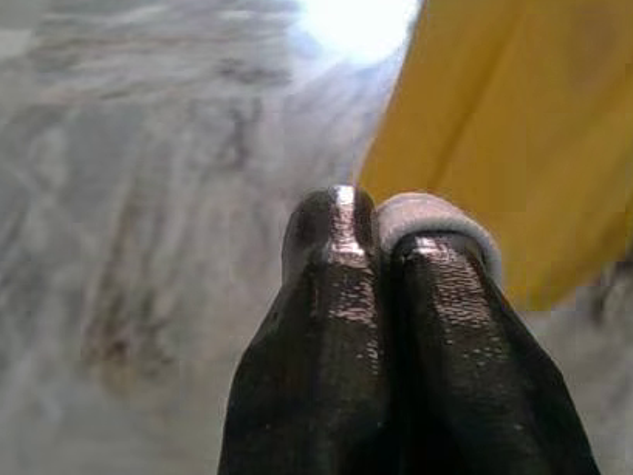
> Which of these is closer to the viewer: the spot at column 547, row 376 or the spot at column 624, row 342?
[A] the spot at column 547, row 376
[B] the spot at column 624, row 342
A
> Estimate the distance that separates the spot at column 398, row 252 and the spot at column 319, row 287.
0.016m
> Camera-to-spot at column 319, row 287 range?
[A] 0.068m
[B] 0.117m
A
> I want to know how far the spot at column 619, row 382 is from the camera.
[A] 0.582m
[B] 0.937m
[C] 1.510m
B
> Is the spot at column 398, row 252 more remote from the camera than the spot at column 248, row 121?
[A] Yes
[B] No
B
